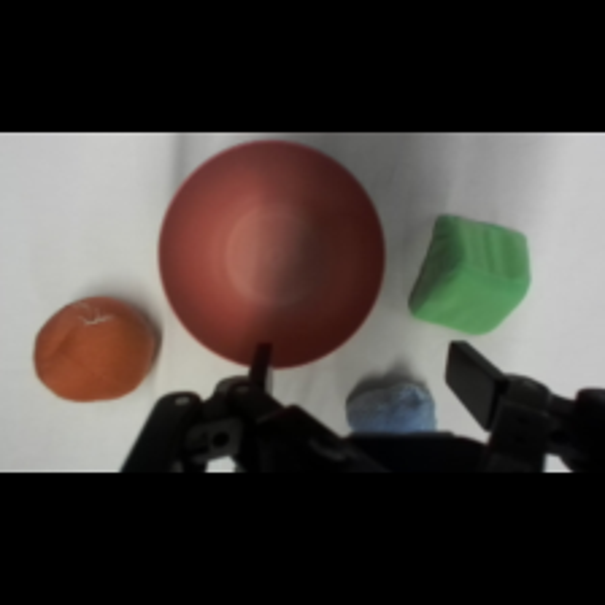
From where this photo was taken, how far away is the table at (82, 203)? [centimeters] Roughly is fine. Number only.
30
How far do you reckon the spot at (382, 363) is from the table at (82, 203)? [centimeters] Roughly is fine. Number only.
32
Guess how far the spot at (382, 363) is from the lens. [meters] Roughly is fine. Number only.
0.33
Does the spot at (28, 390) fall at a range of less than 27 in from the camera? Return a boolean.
true
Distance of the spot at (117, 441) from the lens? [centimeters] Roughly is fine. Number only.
34
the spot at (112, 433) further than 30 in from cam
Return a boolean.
false
